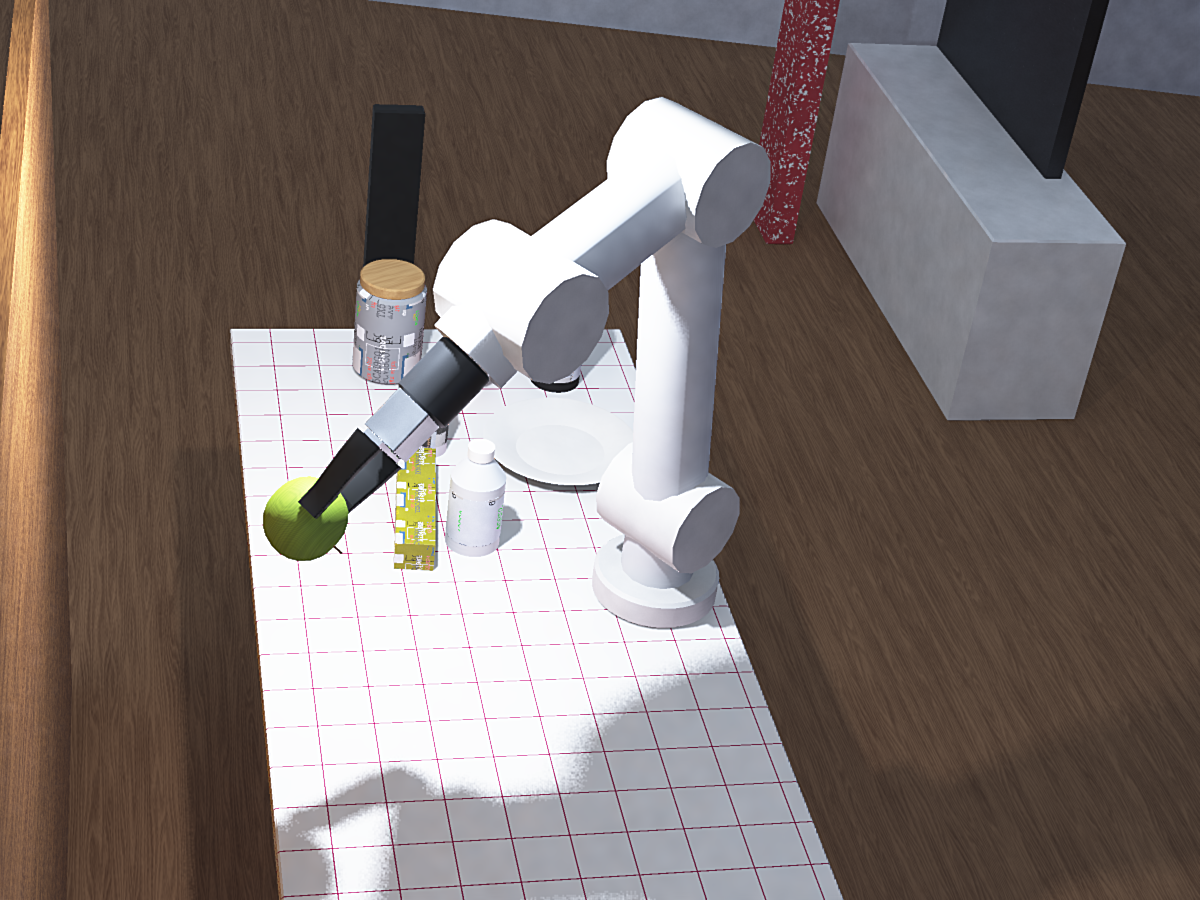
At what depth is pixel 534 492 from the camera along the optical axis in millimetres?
2424

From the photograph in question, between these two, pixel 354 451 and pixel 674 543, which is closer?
pixel 354 451

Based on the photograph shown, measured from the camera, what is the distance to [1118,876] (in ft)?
9.454

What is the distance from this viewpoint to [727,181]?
190.8 centimetres

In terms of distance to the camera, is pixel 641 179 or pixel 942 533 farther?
pixel 942 533

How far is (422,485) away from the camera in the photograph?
2343mm

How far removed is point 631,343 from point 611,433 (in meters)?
1.447

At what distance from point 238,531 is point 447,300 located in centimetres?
159.3

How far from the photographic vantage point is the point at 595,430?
2540mm

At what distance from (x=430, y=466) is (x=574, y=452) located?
0.683 ft

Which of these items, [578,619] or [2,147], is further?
[578,619]

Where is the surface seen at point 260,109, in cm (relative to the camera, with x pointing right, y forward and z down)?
(-78.3, 464.8, -78.6)

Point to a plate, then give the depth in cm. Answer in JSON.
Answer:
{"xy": [557, 439], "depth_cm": 251.8}

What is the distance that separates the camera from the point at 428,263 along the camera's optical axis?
13.572 ft

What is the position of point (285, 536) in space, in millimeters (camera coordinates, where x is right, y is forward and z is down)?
(-276, 1767, 76)

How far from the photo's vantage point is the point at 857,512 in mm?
3569

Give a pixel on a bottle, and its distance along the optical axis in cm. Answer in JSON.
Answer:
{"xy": [475, 502], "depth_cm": 226.0}

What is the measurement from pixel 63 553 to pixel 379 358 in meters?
0.507

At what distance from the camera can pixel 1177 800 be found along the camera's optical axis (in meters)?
3.033
